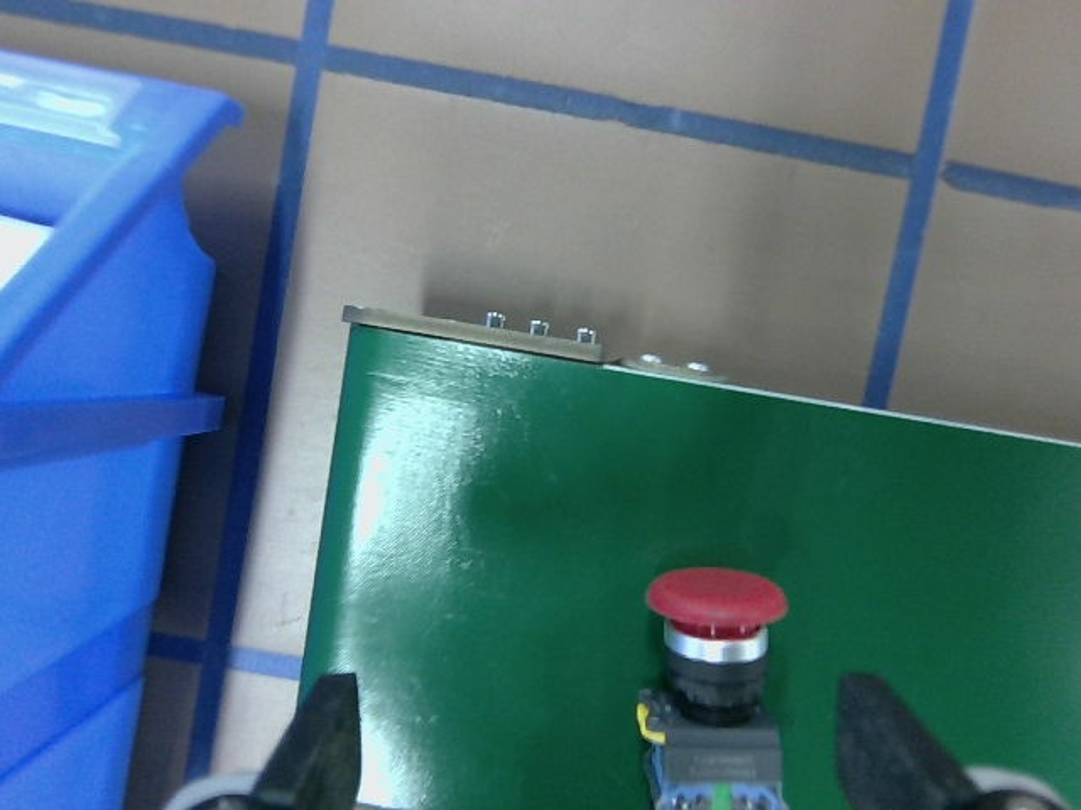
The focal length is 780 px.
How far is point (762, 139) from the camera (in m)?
0.350
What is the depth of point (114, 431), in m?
0.274
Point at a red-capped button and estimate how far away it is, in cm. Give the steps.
Pixel: (711, 603)
Edge pixels: (647, 602), (786, 602)
Apparent size = 786 - 647 = 139 px
True size ≈ 4.6 cm
Depth = focal length · true size / apparent size = 780 · 4.6 / 139 = 25.8 cm
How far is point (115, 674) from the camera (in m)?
0.323
